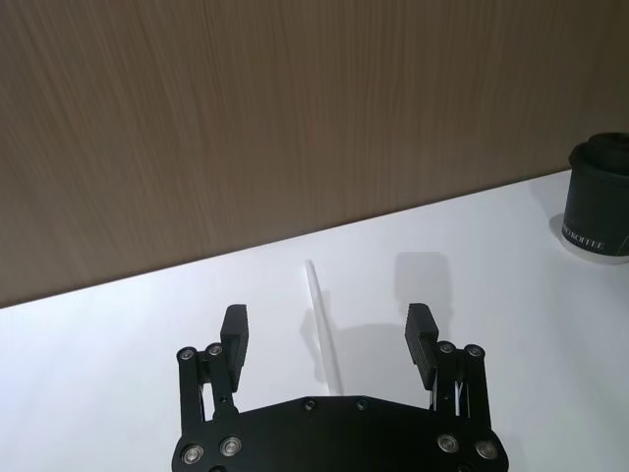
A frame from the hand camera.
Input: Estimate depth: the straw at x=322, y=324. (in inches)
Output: 13.0
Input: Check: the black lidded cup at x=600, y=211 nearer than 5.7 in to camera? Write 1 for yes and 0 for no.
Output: 0
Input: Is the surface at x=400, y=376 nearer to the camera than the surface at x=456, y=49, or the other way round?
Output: surface at x=400, y=376
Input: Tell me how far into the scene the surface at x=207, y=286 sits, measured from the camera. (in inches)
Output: 15.1
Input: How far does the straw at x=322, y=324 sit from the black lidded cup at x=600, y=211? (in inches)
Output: 10.5
